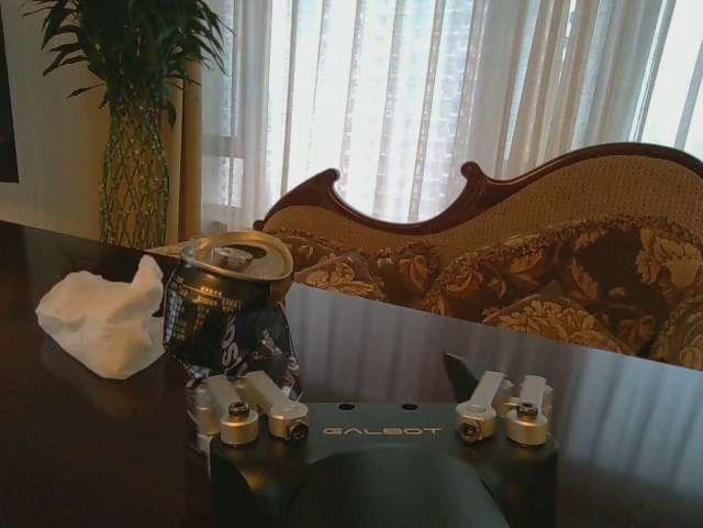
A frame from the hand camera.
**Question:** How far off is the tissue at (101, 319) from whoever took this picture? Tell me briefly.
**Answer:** The distance from the camera to the tissue at (101, 319) is 0.262 metres.

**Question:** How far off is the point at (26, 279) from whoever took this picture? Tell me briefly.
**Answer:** The distance from the camera to the point at (26, 279) is 0.415 metres.

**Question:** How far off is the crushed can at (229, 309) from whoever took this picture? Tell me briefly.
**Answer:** The distance from the camera to the crushed can at (229, 309) is 0.187 metres.

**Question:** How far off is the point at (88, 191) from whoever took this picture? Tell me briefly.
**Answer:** The distance from the camera to the point at (88, 191) is 2.551 metres.

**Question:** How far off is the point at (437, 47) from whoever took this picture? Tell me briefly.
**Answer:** The distance from the camera to the point at (437, 47) is 2.020 metres.

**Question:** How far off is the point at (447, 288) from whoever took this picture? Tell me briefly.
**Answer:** The distance from the camera to the point at (447, 288) is 1.332 metres.

